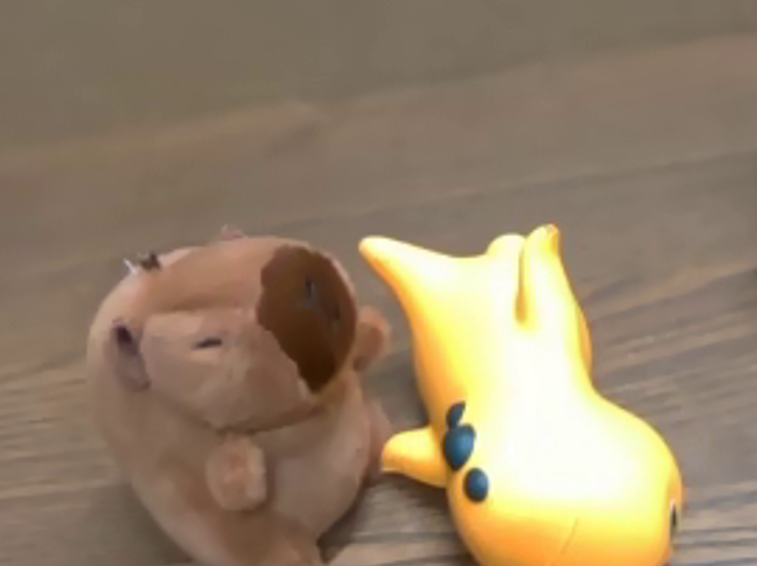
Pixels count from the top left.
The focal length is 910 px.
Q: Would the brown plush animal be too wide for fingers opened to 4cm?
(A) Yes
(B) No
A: (A)
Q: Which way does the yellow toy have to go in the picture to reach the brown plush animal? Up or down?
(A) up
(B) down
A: (A)
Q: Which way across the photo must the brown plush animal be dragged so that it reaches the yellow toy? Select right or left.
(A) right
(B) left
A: (A)
